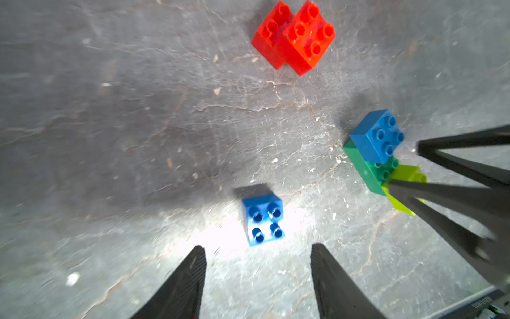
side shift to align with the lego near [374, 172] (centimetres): right 12
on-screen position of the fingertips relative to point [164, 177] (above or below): below
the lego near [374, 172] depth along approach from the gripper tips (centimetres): 9
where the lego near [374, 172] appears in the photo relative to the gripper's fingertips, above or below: above
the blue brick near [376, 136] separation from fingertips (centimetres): 13
